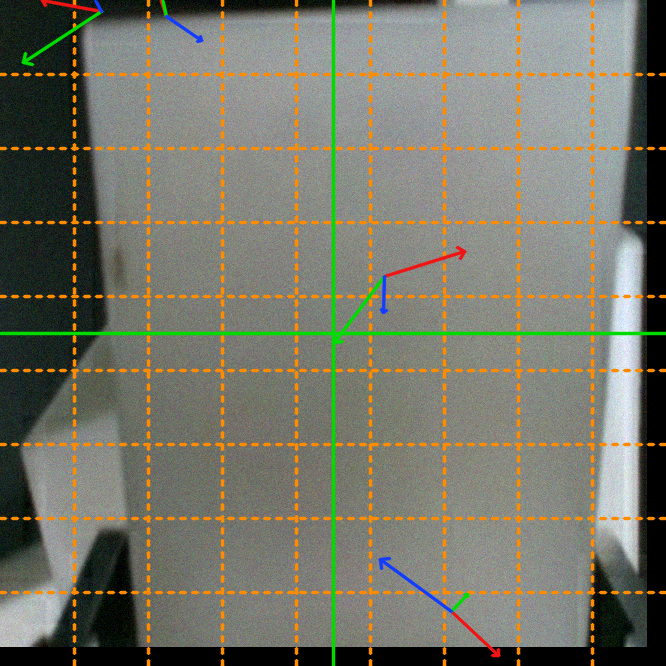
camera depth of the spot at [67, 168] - 218 millimeters
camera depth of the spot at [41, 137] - 215 millimeters
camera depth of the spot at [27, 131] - 215 millimeters
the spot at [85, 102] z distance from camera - 214 millimeters
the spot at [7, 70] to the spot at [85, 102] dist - 36 millimeters
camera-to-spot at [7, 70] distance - 210 millimeters
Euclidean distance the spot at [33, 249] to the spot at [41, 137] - 32 millimeters
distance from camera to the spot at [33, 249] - 224 millimeters
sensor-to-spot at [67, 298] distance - 228 millimeters
